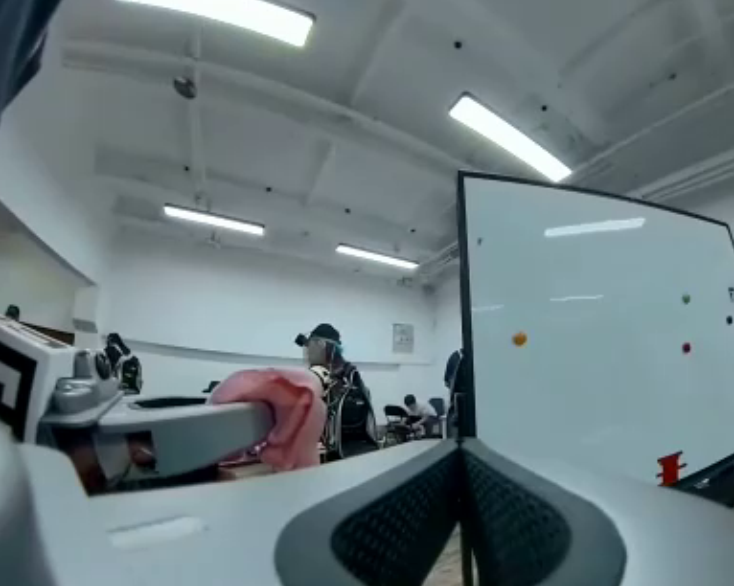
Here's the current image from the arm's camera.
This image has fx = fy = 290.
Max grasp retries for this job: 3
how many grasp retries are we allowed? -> 3 retries
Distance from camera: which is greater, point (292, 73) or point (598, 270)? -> point (292, 73)
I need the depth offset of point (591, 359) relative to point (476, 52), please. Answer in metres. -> -1.37 m
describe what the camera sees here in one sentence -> A wide-angle view of a white room with ceiling lights, a whiteboard with colored magnets on the right, a pink cloth held in a grey gripper-like part on the left, and a few people in the background.
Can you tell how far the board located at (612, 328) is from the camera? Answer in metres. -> 0.56 m
